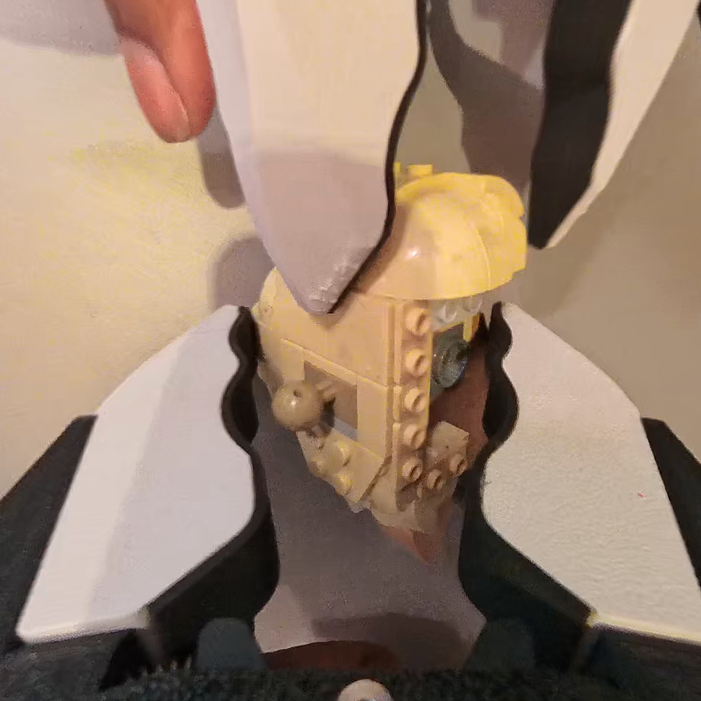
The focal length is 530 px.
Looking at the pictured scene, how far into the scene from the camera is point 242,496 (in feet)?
0.248

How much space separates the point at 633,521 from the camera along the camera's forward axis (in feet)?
0.231

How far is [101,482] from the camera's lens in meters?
0.078

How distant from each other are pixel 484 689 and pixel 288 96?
0.068m

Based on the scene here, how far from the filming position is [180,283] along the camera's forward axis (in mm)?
150

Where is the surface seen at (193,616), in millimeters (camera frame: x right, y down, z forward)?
(-19, 33, 66)

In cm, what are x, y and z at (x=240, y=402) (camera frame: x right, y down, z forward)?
(-2.1, 1.0, 10.2)

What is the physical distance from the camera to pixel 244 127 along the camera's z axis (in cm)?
6.9

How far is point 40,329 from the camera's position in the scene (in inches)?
5.67

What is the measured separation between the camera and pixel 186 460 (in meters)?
0.082

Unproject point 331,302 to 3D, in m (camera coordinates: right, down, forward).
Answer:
(-0.003, -0.008, 0.091)

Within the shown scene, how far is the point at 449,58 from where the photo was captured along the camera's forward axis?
0.159 metres

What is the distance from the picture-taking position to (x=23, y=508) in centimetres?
7.5
